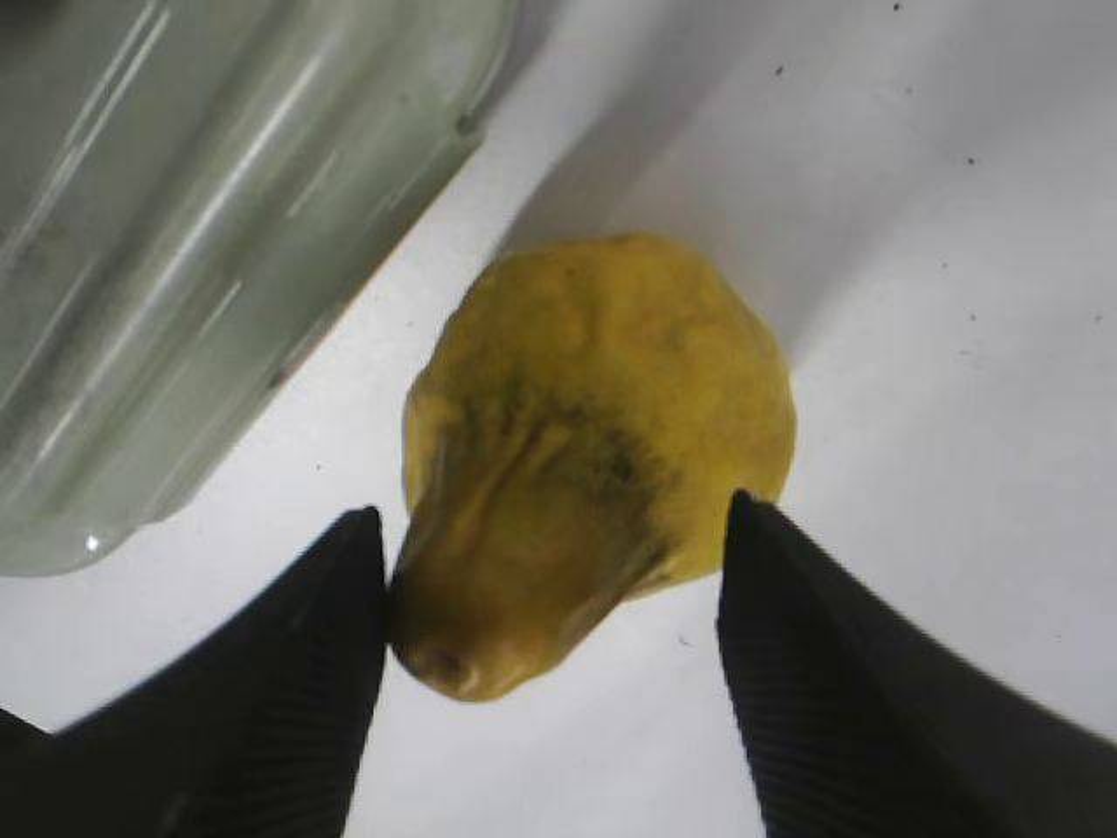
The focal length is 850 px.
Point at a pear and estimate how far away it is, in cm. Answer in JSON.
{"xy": [587, 456], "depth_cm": 12.3}
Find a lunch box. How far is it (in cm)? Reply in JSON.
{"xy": [194, 227], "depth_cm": 11.7}
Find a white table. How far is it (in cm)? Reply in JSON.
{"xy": [943, 210], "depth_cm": 17.0}
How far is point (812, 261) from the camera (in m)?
0.175
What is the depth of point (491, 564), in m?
0.111
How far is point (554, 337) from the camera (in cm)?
13.2
